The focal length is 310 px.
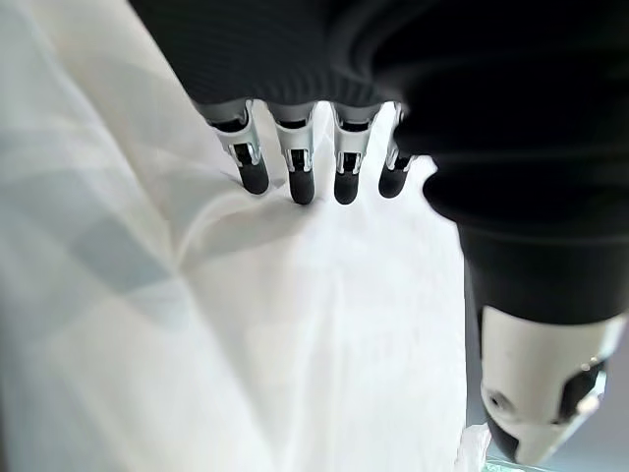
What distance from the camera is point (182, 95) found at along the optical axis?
12.2cm

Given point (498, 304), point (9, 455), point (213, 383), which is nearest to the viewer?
point (498, 304)

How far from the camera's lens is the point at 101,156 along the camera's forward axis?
102 mm

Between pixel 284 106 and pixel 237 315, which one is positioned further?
pixel 237 315

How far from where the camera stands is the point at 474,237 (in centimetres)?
5.3

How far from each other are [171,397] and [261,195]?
3.87 inches

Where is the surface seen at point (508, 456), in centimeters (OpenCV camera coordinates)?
(4.3, 4.7, 7.2)

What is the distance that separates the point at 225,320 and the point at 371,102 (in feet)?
0.297

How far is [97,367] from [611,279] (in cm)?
12.7

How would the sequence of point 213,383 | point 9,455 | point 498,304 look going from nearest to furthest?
point 498,304 → point 9,455 → point 213,383

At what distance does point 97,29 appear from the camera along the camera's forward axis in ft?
0.389

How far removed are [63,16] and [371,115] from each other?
116mm

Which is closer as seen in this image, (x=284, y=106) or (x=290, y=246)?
(x=284, y=106)

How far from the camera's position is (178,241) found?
0.358ft

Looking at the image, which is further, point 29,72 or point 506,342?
point 29,72

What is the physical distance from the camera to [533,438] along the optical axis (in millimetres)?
62

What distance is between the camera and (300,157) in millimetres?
141

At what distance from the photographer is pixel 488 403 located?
67 millimetres

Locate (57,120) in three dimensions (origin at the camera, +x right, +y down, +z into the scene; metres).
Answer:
(-0.083, -0.042, 0.096)

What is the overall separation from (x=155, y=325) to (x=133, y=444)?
0.125ft

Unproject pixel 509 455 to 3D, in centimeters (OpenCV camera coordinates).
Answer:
(4.3, 4.7, 7.1)

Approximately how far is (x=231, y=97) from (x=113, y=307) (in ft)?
0.239

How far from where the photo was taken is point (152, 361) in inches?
4.13
